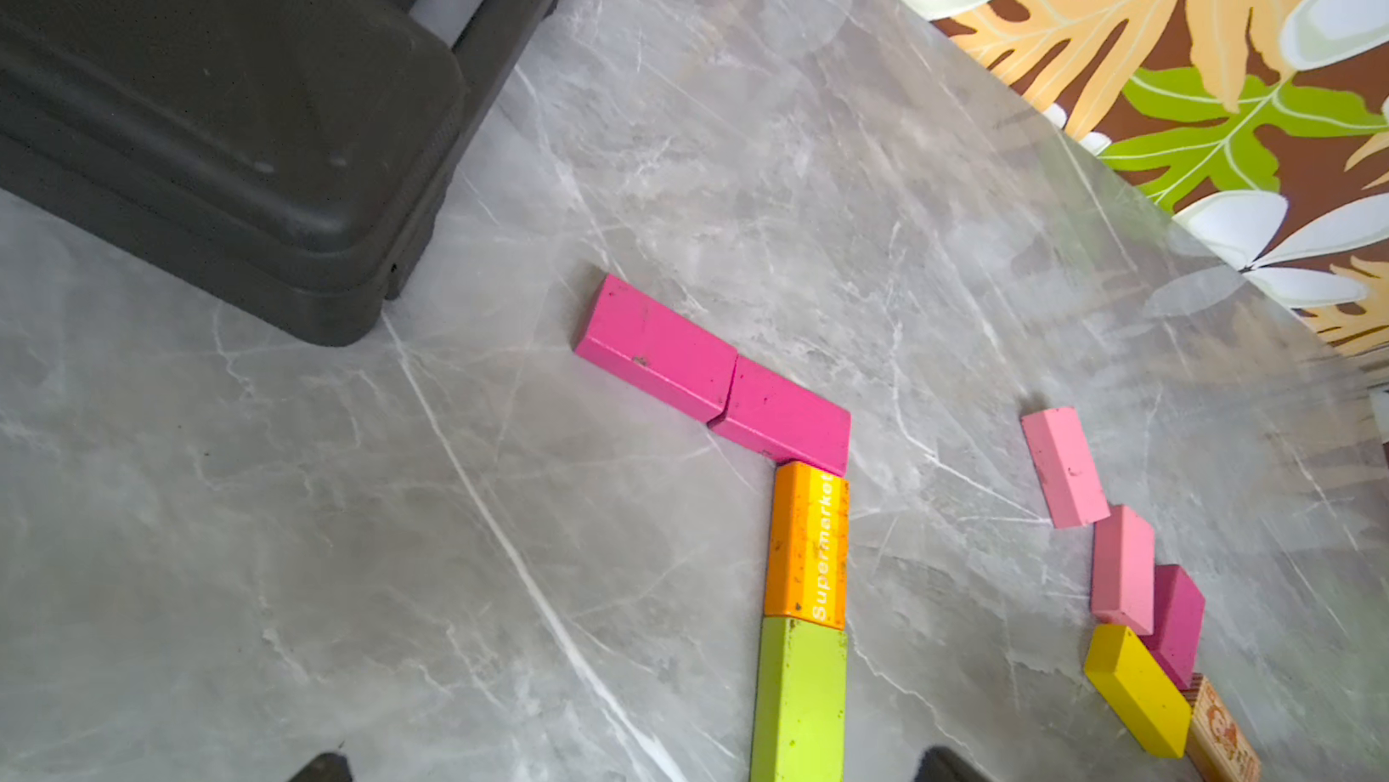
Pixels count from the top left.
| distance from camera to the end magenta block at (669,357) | 8 in |
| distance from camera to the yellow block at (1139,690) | 11 in |
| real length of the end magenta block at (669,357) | 2 in |
